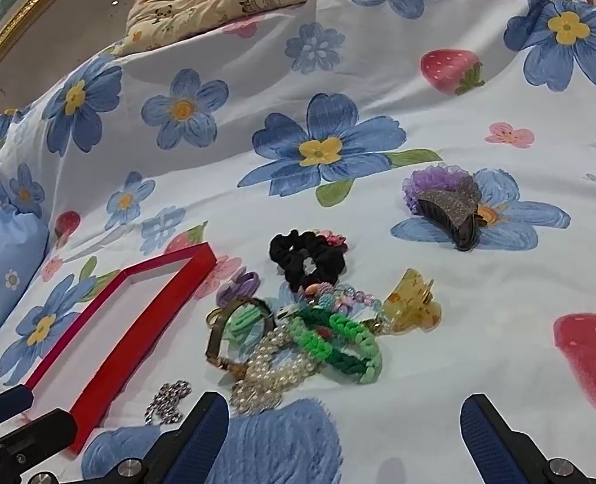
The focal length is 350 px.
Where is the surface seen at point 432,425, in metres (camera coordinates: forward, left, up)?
(0.149, -0.068, -0.092)

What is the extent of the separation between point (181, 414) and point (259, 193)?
0.368 m

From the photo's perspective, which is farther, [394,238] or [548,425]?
[394,238]

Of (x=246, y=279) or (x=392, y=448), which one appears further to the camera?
(x=246, y=279)

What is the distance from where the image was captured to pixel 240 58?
1.995ft

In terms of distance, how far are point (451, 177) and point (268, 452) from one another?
1.046 ft

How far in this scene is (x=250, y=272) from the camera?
35.0cm

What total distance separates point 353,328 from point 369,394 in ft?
0.196

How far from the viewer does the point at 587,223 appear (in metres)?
0.251

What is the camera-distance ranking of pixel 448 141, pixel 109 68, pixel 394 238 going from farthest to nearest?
pixel 109 68
pixel 448 141
pixel 394 238

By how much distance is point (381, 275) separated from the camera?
0.950 ft

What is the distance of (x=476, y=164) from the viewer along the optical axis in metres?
0.405

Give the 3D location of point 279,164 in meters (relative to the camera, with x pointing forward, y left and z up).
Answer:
(0.609, 0.035, 0.139)

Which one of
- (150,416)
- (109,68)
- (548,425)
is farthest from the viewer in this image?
(109,68)

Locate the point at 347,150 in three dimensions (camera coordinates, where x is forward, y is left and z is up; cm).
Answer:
(57.1, -8.0, 15.7)

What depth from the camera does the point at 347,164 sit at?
1.707 ft

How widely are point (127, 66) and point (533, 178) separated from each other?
75.7 cm

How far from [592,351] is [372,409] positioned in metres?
0.139

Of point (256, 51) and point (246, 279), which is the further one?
point (256, 51)

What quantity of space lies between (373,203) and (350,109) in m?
0.281

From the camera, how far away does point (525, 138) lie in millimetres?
447

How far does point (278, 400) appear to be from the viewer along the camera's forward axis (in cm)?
20.6

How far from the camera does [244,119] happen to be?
638 millimetres
